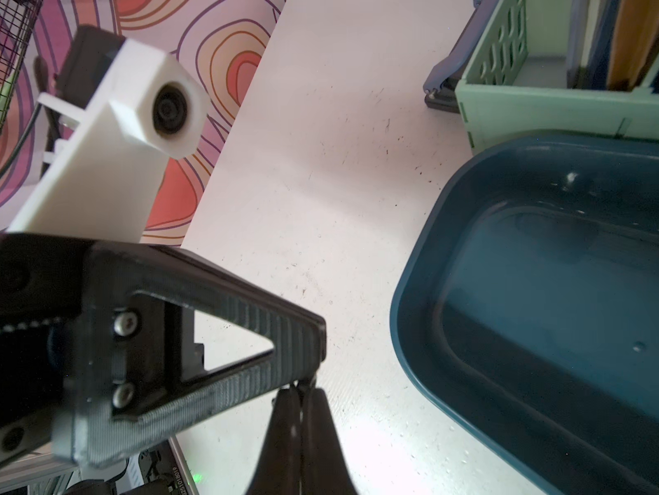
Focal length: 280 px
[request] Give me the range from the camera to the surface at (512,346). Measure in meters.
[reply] 0.214 m
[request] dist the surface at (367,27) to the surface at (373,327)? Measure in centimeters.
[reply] 35.1 cm
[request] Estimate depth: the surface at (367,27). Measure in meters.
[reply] 0.365 m
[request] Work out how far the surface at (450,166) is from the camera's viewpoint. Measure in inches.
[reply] 10.6 in
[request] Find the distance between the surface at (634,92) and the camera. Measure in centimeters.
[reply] 14.1 cm
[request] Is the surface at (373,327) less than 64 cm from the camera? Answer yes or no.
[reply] yes
